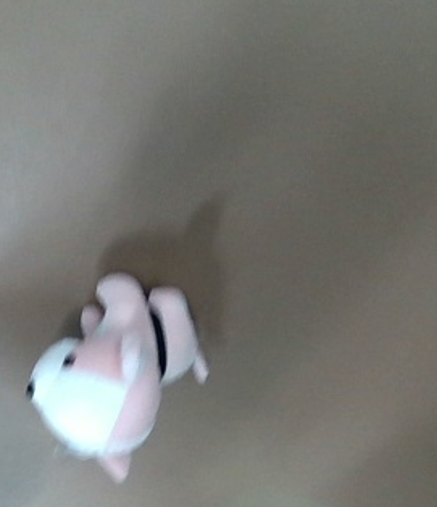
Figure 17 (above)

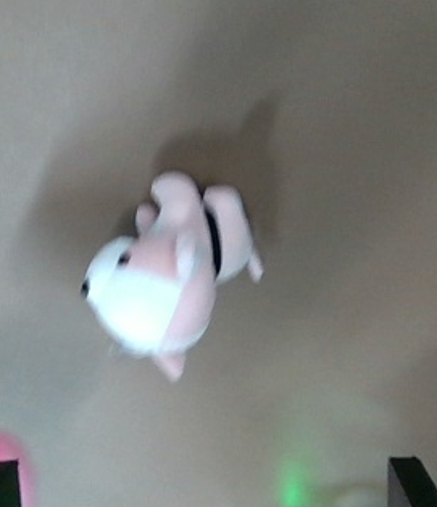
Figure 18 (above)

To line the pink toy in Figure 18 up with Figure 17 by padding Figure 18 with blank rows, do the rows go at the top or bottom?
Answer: Top
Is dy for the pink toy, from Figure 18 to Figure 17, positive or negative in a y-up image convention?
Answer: Negative
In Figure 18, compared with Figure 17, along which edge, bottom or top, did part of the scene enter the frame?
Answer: Bottom
